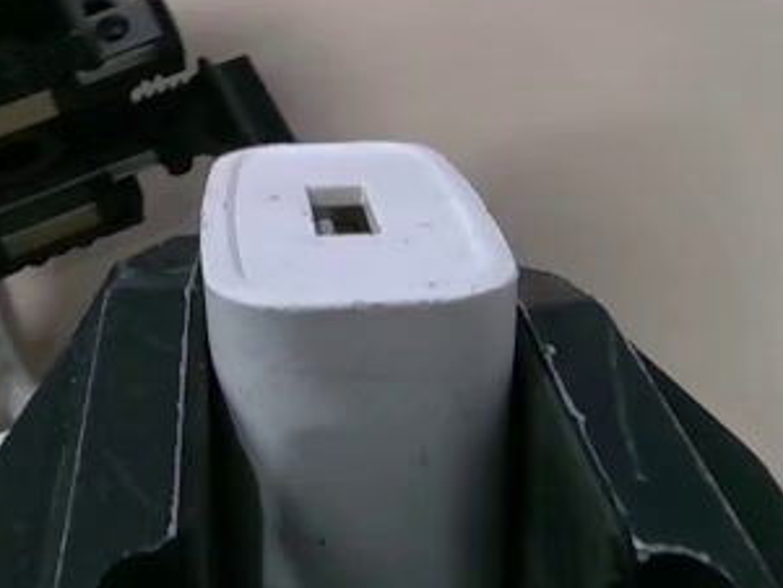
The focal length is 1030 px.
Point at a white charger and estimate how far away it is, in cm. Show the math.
Location: (357, 264)
Endpoints: (243, 452), (503, 452)
Span in the image = 503 - 243 = 260 px
Physical span ≈ 1.8 cm
Depth = focal length · physical span / span in the image = 1030 · 1.8 / 260 = 7.1 cm
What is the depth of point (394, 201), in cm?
8.0
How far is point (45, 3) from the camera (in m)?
0.16
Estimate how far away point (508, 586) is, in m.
0.07
